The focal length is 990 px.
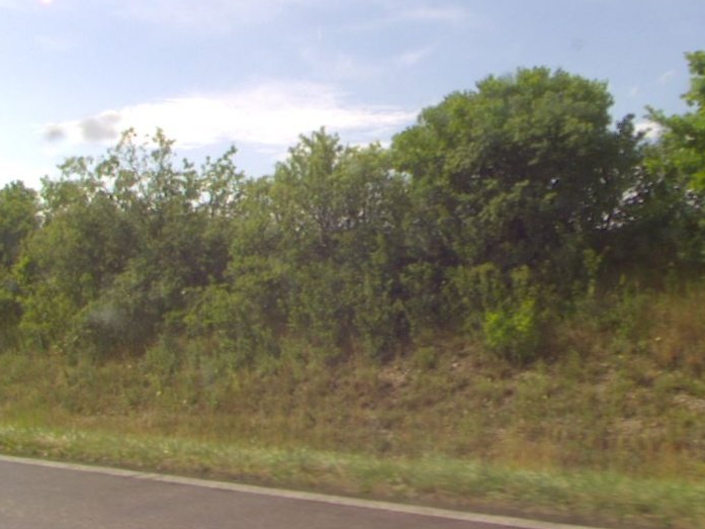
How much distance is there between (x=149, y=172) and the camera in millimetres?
28241

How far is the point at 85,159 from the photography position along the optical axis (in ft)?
87.2

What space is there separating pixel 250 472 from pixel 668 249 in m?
9.95

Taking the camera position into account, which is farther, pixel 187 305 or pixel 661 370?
pixel 187 305

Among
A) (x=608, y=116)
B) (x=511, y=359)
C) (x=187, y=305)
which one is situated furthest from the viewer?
(x=187, y=305)

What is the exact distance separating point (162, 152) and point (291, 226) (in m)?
4.87

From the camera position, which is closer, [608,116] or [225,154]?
[608,116]

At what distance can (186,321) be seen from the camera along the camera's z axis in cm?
2231

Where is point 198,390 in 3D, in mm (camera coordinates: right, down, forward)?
(-3109, 2463, 19891)

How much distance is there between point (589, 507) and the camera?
826cm

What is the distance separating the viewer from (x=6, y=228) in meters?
29.2

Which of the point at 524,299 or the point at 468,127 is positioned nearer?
the point at 524,299

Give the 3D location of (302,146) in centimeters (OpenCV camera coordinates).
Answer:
(-104, -236, 2100)

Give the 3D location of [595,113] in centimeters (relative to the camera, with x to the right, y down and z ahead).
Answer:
(449, -266, 1863)

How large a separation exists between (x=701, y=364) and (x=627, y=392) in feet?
3.83

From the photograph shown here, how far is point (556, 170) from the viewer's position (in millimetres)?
18387

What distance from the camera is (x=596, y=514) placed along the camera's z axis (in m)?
8.06

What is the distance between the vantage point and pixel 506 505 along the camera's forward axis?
8444 millimetres

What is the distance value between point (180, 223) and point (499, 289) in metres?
9.59

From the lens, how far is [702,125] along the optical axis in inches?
679

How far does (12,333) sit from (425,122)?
1354 centimetres

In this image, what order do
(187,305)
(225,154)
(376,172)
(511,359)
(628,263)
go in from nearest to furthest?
1. (511,359)
2. (628,263)
3. (376,172)
4. (187,305)
5. (225,154)

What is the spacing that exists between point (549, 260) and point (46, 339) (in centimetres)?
1404
